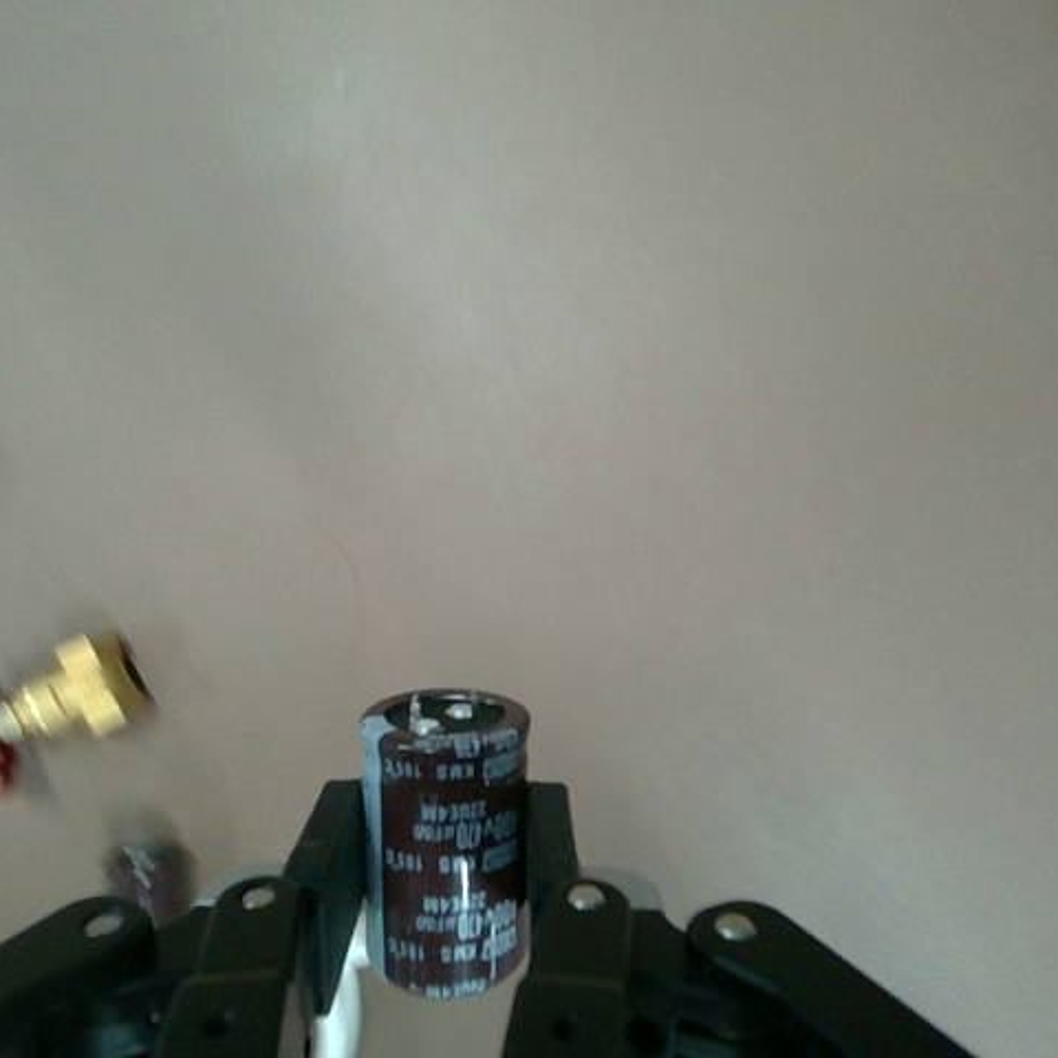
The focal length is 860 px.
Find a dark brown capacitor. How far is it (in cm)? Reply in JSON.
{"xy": [444, 838], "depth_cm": 13.8}
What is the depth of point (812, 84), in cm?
33.1
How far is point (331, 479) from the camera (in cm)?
35.1
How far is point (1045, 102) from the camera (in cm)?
32.5
